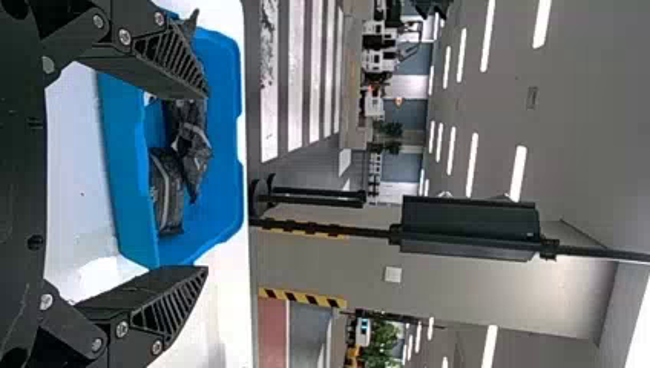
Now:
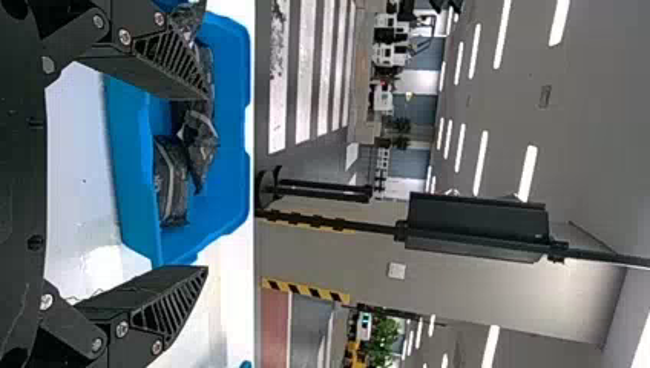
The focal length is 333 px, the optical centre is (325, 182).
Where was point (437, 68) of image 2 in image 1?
[426, 72]
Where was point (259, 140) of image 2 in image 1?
[252, 149]
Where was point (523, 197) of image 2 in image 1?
[514, 196]
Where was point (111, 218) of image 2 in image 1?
[108, 230]
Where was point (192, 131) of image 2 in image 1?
[186, 142]
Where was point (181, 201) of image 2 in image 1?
[177, 211]
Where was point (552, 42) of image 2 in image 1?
[536, 44]
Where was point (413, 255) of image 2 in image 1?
[407, 258]
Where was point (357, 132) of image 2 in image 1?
[349, 138]
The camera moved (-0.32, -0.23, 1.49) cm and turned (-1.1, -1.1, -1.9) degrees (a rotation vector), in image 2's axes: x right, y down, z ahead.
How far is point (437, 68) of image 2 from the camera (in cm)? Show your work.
Match in image 1: (426, 72)
Lens distortion: small
Corrected for the turn = (426, 72) rotated by (1.1, 1.1, 1.9) degrees = (437, 68)
Shift in x = 437 − 437 = 0 px, too small to triangulate
Depth by eye ≈ 1031.7 cm
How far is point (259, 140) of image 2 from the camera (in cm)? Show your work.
Match in image 1: (252, 149)
Lens distortion: small
Corrected for the turn = (252, 149) rotated by (1.1, 1.1, 1.9) degrees = (260, 140)
Shift in x = 260 − 259 = 1 px, too small to triangulate
Depth by eye ≈ 266.6 cm
